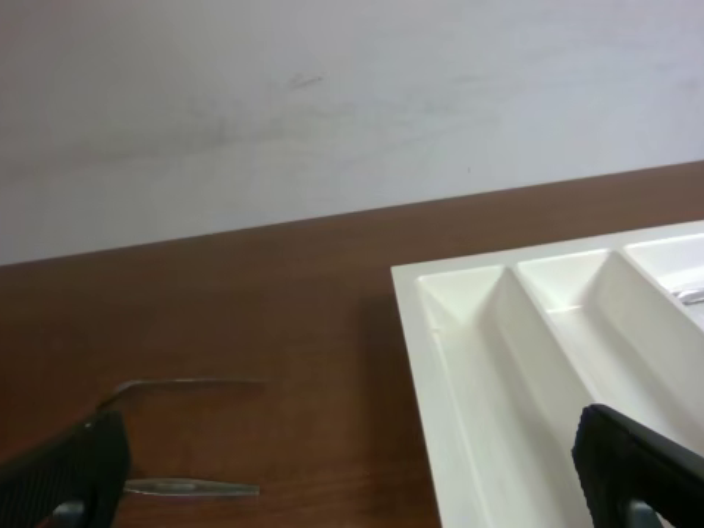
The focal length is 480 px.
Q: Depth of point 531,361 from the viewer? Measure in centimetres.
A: About 32.5 cm.
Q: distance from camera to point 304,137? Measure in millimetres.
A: Somewhere near 573 mm.
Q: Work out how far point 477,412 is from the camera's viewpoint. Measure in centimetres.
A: Approximately 31.2 cm.
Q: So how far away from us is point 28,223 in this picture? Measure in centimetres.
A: 61.4 cm from the camera.
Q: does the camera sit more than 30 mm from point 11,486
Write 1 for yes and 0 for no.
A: 1
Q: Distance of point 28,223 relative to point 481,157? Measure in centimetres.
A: Roughly 58.5 cm in a straight line.
